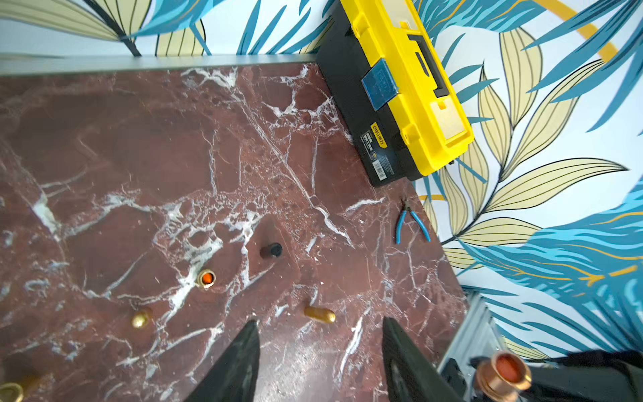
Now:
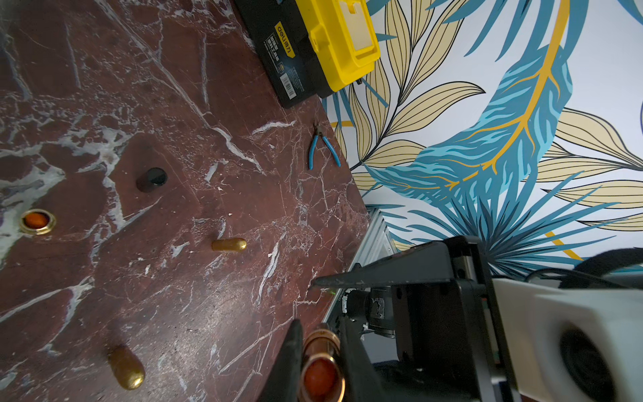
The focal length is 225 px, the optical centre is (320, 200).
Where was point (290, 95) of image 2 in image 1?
[381, 177]
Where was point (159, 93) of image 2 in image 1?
[283, 184]
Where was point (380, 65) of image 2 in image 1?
[475, 145]
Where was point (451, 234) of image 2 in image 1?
[599, 347]
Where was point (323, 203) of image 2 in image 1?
[410, 280]
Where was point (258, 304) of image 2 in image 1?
[339, 381]
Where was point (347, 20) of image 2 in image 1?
[437, 116]
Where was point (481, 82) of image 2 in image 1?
[618, 158]
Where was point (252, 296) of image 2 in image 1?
[334, 371]
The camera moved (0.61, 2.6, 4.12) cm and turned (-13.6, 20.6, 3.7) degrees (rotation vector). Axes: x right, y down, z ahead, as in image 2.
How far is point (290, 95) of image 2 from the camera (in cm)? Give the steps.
Same point in image 1: (381, 177)
Lens distortion: small, but non-square pixels can throw off triangulation
Depth by eye ≈ 45.1 cm
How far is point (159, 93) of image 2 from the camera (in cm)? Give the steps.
Same point in image 1: (283, 184)
Lens distortion: small, but non-square pixels can throw off triangulation
Depth by eye ≈ 30.4 cm
